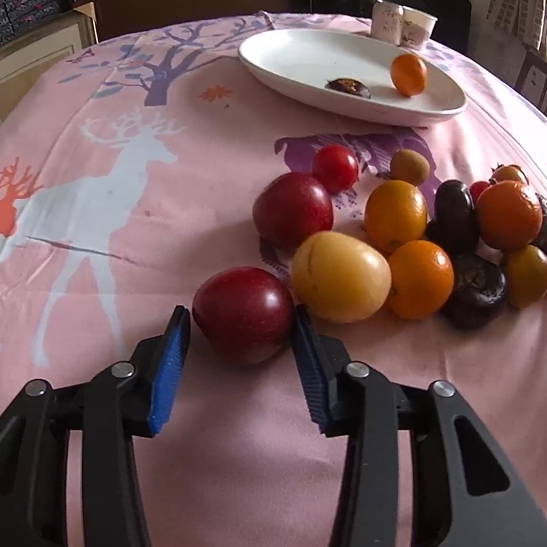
Input: Would rotating the camera to the left push the dark brown fruit at (480, 294) further from the centre of view?
Output: Yes.
Input: To shift a zoomed-in viewing window from the red fruit at (244, 310) over to the orange at (421, 268), would the window move left or right?
Output: Right.
Input: If sunlight bounced off a mirror at the red fruit at (244, 310) and landed on the dark brown fruit at (480, 294), which way in the frame would the reflected light travel, right or left?
Output: Right.
